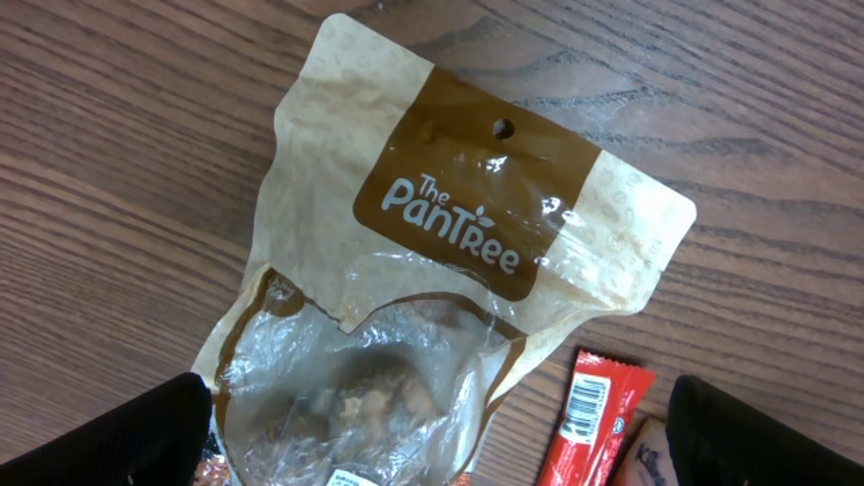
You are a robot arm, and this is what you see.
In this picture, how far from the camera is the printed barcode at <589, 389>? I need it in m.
0.189
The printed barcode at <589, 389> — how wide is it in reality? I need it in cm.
1.5
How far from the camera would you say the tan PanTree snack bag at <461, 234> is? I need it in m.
0.154
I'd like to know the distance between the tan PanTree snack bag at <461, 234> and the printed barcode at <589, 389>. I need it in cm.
9.5
